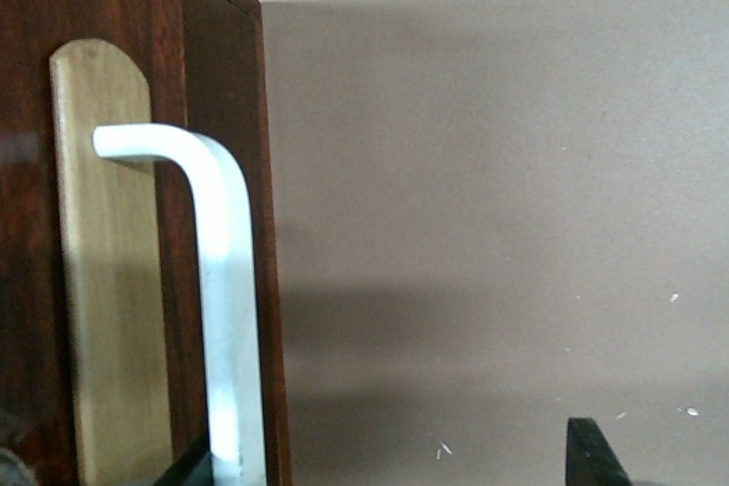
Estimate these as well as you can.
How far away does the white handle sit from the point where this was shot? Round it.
0.12 meters
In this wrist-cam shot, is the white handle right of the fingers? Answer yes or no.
no
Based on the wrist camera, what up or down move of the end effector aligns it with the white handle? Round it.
up: 0.08 meters
